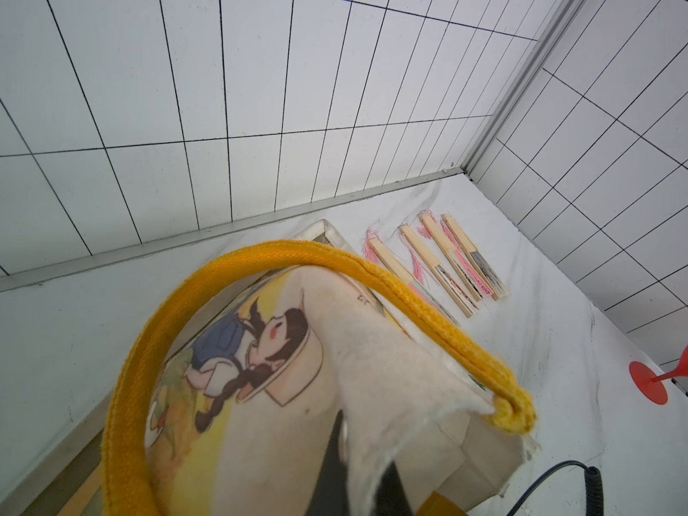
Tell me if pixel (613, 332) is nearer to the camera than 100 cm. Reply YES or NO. YES
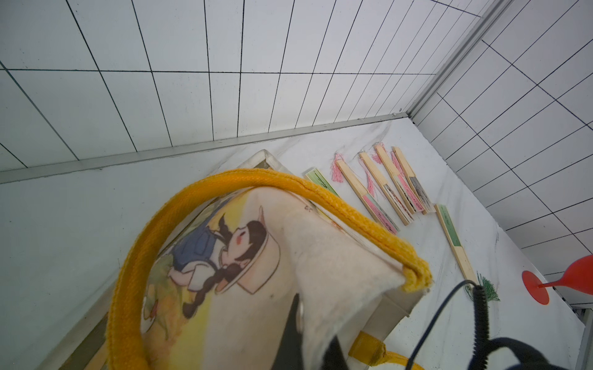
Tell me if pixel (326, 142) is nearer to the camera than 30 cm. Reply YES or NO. NO
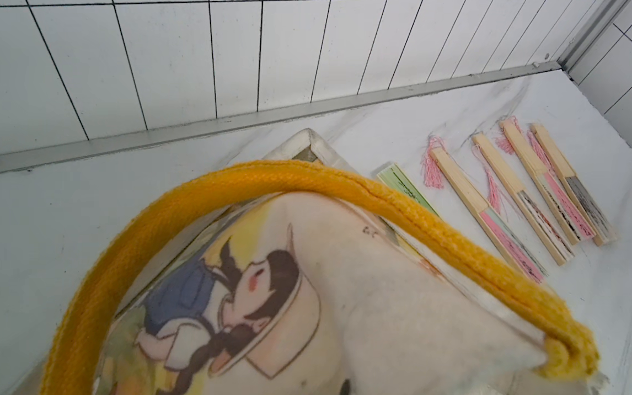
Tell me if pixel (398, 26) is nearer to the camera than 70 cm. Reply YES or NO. YES
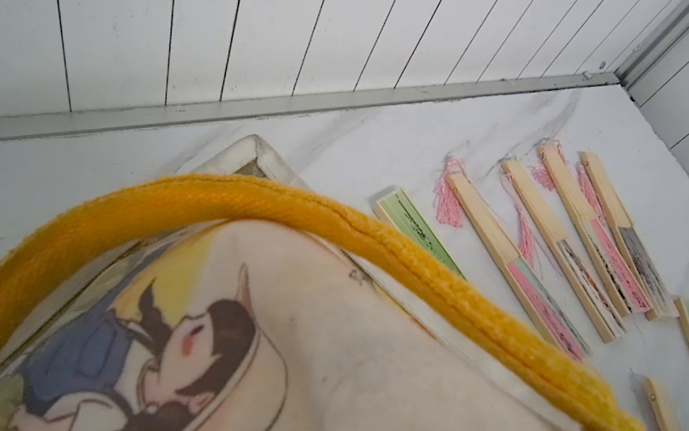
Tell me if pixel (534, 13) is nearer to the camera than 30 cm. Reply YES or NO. NO
